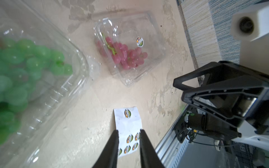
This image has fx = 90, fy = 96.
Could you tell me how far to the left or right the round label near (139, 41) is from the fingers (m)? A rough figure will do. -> 0.02 m right
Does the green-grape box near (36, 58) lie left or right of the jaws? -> Left
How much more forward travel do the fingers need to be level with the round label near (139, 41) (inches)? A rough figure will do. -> 7 in
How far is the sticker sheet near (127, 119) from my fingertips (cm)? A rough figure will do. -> 15 cm
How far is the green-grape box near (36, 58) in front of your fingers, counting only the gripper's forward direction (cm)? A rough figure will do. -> 7 cm
